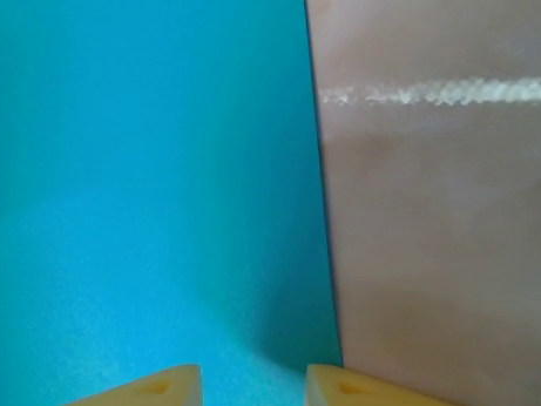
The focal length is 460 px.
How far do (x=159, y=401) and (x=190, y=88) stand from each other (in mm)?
59

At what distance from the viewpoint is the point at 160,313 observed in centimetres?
10.9

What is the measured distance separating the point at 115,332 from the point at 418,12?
100 millimetres

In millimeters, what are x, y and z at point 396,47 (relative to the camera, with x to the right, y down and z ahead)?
(18, -23, 68)

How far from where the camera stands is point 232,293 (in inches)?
3.82

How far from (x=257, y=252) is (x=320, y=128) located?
2.8 centimetres

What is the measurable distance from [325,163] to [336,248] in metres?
0.015

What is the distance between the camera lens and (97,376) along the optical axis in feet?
0.402

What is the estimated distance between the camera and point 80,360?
12.5cm

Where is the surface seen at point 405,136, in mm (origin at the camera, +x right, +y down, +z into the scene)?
(20, -10, 70)

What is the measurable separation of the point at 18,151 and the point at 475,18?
118 millimetres

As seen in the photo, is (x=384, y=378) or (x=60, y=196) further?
(x=60, y=196)

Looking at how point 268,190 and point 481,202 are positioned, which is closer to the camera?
point 481,202

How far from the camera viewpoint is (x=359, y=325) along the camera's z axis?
3.27 inches

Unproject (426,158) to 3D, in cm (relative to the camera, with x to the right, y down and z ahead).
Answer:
(2.3, -0.6, 6.9)

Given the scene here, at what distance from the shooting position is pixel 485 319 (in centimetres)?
6.8

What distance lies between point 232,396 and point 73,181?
0.066 metres

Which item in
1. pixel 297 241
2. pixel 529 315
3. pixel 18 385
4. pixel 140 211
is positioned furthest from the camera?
pixel 18 385

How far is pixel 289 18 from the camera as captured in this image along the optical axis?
0.253 feet

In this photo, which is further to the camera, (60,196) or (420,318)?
(60,196)

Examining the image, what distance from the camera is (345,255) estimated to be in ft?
0.268

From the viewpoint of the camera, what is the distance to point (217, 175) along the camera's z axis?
0.093 meters

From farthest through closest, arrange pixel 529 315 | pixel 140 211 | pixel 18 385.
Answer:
pixel 18 385
pixel 140 211
pixel 529 315
